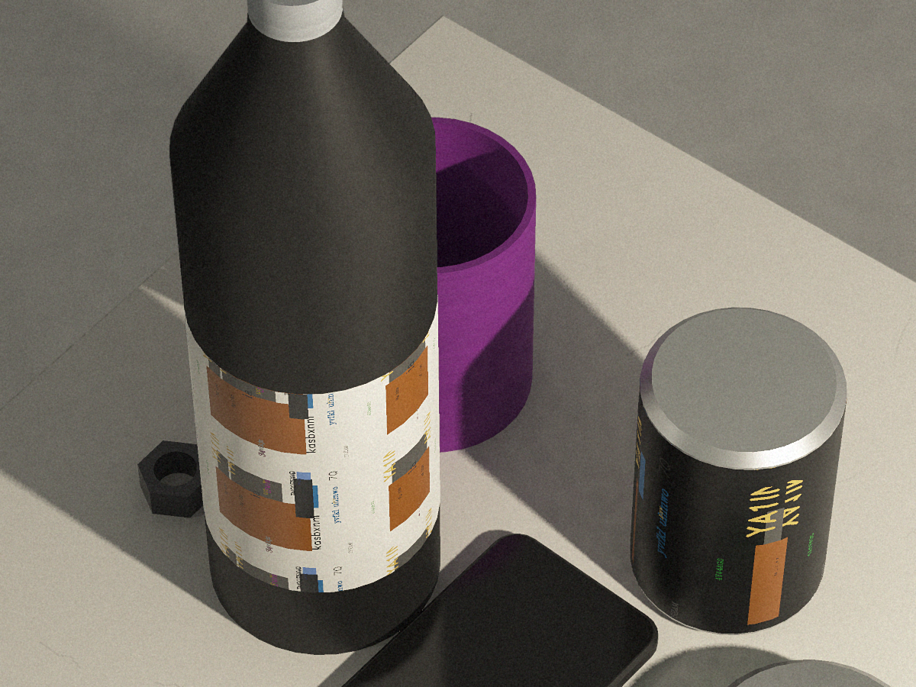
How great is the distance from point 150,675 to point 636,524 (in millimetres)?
189

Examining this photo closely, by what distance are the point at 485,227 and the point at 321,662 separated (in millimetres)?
187

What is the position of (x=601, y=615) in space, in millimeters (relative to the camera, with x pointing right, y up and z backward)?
(53, -102, -1308)

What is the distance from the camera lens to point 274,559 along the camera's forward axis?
4.151 feet

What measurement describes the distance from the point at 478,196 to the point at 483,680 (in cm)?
19.4

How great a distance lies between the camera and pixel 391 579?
4.216 feet

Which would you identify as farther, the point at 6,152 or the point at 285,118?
the point at 6,152

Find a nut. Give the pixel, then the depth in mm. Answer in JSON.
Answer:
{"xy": [165, 466], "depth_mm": 1356}

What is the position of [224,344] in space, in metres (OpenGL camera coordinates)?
(-0.079, 0.000, -1.183)

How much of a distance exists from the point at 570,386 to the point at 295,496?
19.0 centimetres

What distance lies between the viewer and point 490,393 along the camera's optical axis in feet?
4.431

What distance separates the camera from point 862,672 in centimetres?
126.1

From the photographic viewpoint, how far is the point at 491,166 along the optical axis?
1.340m

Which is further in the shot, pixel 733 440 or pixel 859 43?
pixel 859 43

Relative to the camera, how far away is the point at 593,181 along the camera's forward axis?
145.9cm

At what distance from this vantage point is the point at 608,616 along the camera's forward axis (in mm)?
1308

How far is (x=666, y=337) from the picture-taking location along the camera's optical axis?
4.142ft
